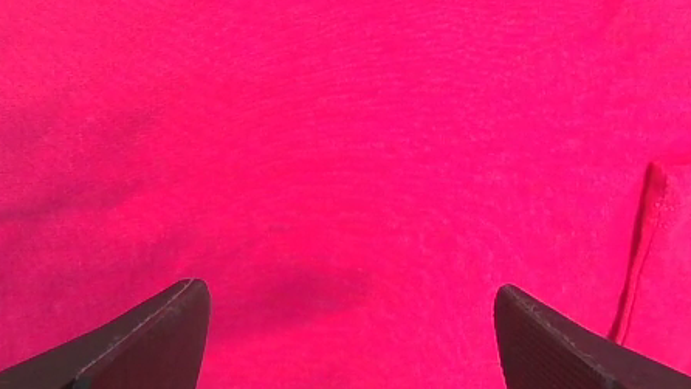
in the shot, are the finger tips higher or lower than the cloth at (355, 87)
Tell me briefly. The finger tips are lower in the shot.
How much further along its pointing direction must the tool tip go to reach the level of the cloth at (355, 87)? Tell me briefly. Estimated 66 mm.
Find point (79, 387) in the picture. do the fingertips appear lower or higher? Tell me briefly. The fingertips are higher in the picture.
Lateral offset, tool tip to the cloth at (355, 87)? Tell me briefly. 2 mm right.
